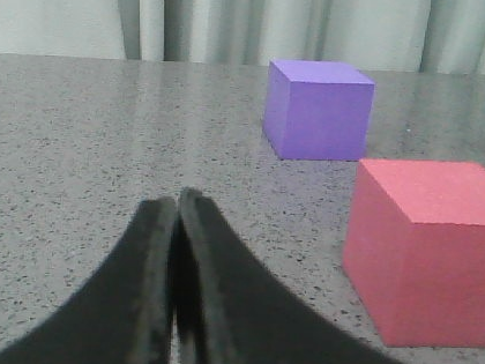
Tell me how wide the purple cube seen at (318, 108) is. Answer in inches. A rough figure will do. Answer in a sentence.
It's about 3 inches across.
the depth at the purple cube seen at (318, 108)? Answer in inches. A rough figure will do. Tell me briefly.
About 16 inches.
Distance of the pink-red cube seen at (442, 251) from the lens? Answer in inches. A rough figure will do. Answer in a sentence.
The depth is 9 inches.
